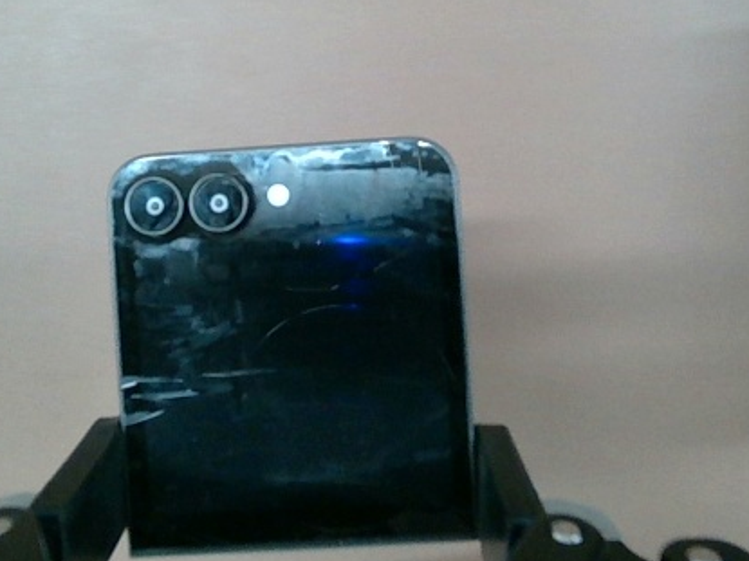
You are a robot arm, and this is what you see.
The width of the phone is 7.6 cm.
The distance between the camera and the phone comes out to 15.5 cm.
